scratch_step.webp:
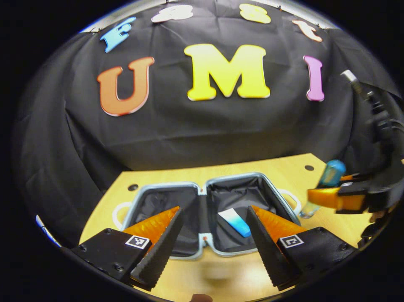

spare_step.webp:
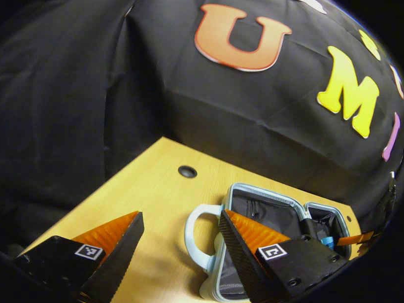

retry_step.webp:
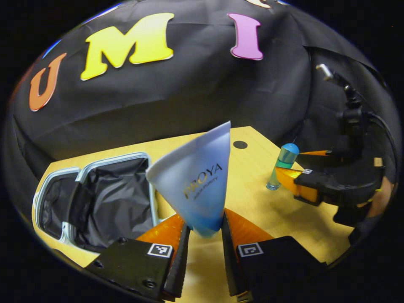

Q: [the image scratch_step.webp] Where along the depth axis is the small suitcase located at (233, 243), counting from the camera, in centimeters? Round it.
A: 25 cm
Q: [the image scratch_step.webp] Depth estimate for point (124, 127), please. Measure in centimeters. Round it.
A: 52 cm
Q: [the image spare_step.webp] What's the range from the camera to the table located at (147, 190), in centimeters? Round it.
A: 29 cm
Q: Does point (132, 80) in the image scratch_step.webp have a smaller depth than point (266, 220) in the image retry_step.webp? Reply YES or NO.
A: NO
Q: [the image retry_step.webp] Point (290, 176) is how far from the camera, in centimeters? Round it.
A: 17 cm
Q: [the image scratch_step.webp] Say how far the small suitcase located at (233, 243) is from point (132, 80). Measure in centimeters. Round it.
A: 74 cm
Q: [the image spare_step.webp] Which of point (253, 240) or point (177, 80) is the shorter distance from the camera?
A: point (253, 240)
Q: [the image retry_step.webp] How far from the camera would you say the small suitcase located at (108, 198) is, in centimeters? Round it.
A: 26 cm
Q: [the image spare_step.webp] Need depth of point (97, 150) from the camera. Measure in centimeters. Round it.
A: 44 cm
